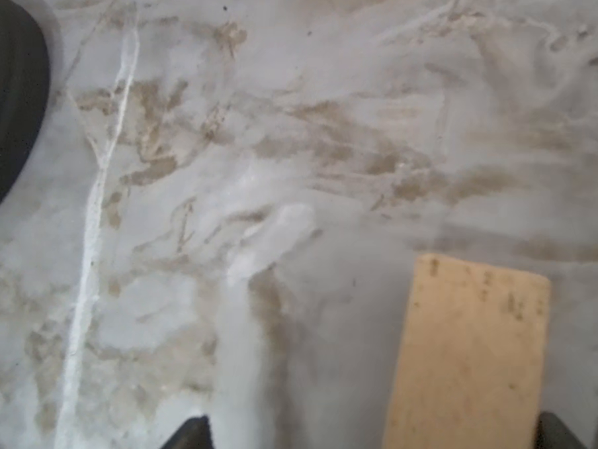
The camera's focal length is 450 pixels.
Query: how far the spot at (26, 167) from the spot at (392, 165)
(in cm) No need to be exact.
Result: 13 cm
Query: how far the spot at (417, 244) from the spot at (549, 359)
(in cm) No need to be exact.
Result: 4 cm
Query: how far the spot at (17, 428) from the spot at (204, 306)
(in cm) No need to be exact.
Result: 6 cm
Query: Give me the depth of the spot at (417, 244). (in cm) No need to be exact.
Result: 11 cm
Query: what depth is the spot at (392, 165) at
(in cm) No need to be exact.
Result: 12 cm
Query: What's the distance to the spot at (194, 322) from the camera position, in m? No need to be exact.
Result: 0.13 m
